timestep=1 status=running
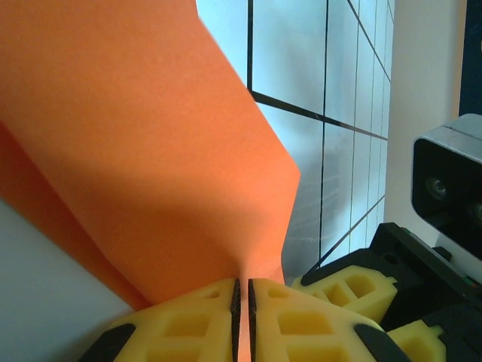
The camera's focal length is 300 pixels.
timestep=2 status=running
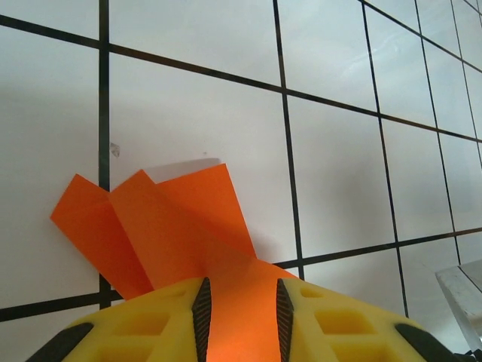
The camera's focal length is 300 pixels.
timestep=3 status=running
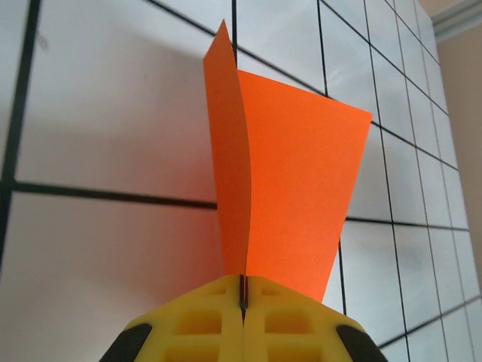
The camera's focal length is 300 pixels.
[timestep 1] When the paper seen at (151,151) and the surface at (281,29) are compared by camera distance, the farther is the surface at (281,29).
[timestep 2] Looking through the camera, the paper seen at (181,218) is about 12.8 cm away.
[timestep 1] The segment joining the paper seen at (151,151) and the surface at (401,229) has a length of 14.1 cm.
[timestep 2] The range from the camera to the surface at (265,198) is 15.8 cm.
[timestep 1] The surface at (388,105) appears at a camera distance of 51.1 cm.
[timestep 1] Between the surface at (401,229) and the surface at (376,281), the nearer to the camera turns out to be the surface at (376,281).
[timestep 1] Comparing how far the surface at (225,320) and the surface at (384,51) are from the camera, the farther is the surface at (384,51).
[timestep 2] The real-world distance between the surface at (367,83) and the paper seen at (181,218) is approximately 18.7 cm.
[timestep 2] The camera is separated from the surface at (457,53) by 35.1 cm.
